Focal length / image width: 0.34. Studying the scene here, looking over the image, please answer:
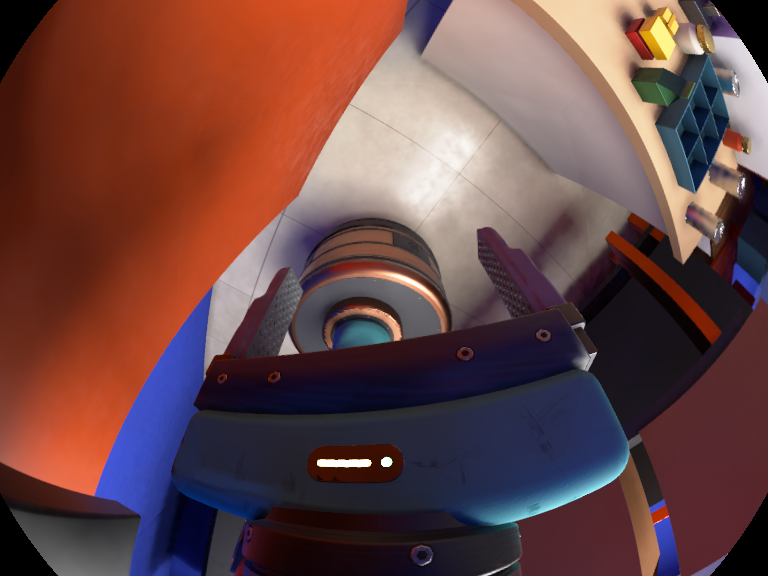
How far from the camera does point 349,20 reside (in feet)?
0.700

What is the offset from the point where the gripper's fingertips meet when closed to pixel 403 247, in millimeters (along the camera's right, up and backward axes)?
(65, 119, -713)

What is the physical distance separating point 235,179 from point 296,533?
0.331 meters

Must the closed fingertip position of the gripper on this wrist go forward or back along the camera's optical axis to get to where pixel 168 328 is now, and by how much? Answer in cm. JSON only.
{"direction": "forward", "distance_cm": 9.1}

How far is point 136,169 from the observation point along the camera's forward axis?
0.095 meters

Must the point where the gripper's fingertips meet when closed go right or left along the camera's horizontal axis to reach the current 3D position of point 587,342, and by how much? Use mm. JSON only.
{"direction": "right", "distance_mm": 63}

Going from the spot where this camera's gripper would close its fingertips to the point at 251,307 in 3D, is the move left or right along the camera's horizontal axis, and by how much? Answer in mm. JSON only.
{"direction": "left", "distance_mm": 68}

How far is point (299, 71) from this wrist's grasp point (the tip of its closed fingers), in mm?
268

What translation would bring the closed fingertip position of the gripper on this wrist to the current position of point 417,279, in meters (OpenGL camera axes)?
(0.098, 0.009, -0.606)

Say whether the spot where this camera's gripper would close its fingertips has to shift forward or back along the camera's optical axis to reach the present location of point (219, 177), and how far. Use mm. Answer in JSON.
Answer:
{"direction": "forward", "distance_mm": 65}

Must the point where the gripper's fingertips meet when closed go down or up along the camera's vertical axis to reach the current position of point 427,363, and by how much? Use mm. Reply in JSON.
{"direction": "down", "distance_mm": 33}

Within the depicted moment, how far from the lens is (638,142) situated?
0.790ft

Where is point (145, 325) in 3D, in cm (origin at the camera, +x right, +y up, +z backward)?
(-23.5, -3.7, -18.1)

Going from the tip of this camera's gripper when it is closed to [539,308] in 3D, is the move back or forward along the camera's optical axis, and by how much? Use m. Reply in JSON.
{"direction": "back", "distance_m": 0.072}

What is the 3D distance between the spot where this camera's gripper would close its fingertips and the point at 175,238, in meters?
0.200

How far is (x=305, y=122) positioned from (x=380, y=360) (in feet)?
1.527

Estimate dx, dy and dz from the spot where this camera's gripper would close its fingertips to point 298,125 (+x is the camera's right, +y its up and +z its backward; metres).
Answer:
(-0.141, 0.253, -0.208)

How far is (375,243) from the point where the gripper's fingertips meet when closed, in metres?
0.696

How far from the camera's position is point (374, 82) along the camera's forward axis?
30.14 inches

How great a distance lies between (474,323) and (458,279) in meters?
0.338
